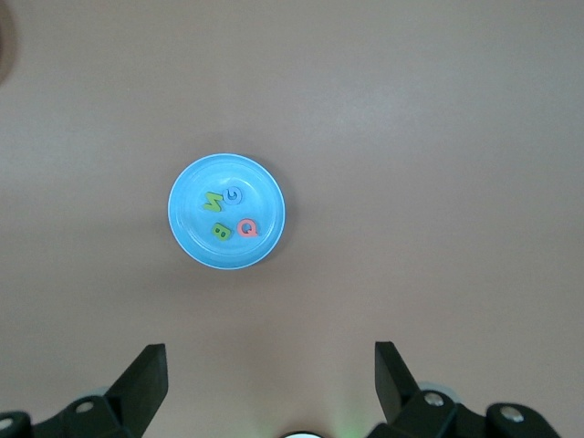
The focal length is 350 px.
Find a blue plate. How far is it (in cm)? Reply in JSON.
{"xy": [225, 203], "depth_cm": 61.4}
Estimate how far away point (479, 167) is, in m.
0.59
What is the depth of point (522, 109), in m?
0.58
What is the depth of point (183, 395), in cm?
68.7
